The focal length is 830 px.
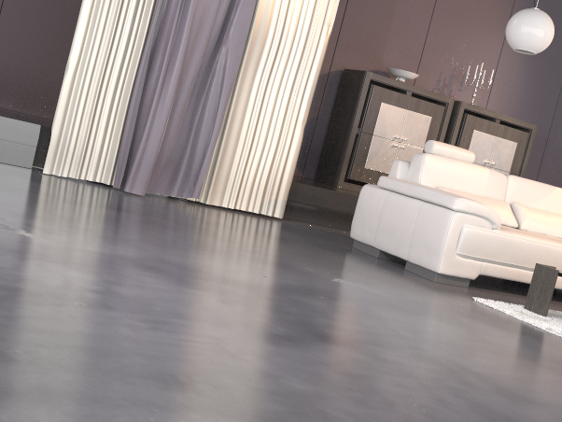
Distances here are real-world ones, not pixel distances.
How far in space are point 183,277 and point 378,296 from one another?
1.15 m

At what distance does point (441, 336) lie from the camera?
133 inches

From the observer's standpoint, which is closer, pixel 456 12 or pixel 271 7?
pixel 271 7

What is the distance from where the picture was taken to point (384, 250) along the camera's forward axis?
17.9ft

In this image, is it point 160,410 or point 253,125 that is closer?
point 160,410

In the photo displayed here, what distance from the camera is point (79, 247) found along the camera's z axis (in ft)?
10.6

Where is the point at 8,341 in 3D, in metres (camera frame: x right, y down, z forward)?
(-0.63, 0.30, 1.91)

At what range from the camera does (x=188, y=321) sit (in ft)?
8.31

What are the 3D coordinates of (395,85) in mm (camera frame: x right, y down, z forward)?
(1041, -1146, 7554)

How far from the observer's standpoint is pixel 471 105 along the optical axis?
8.07 metres

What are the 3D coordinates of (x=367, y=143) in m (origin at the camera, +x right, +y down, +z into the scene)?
(0.78, -0.61, 7.51)

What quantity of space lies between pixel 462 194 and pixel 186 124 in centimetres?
195

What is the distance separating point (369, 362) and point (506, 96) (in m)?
6.74

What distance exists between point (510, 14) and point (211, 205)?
4334 mm

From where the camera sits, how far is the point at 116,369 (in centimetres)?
192

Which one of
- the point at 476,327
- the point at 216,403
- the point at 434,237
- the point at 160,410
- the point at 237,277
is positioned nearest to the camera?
the point at 160,410

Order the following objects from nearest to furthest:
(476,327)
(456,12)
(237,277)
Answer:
(237,277), (476,327), (456,12)

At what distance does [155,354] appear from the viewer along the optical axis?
6.95 feet

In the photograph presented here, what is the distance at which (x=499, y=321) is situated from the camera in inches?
164

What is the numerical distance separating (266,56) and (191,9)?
0.78 meters

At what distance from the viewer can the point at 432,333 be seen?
3391mm

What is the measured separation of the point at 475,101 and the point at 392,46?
4.06 feet

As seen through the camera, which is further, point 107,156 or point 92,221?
point 107,156
